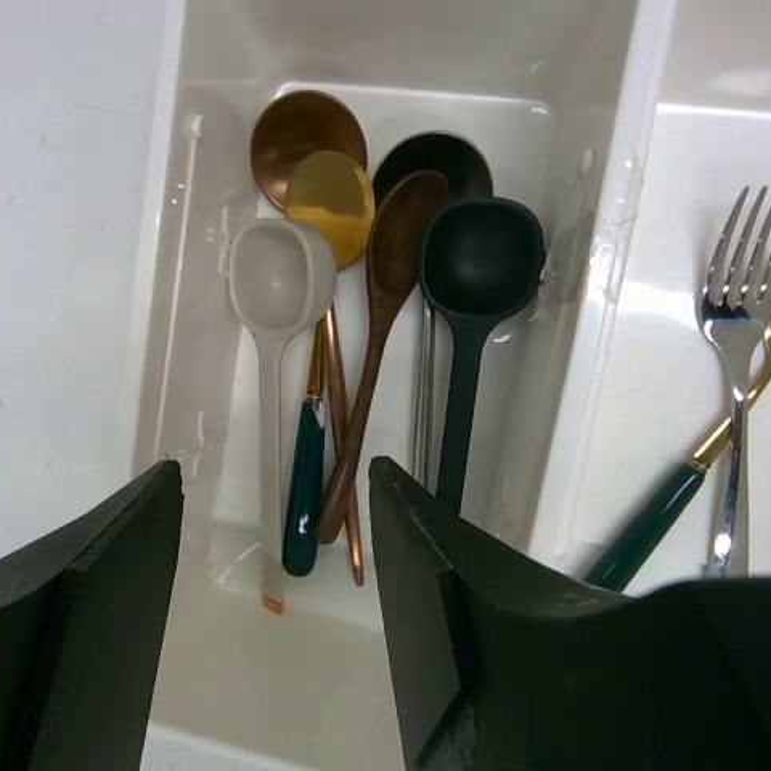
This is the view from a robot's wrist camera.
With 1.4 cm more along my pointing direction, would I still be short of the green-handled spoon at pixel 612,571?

Yes

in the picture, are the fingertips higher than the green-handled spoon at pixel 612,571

Yes

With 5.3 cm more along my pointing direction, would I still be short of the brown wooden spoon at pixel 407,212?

Yes

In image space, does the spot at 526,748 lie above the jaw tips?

No

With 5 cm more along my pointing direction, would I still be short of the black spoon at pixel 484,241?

Yes

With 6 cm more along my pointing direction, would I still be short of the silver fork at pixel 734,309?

Yes

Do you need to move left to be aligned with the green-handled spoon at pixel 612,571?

No

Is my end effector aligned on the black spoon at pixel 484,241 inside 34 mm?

No

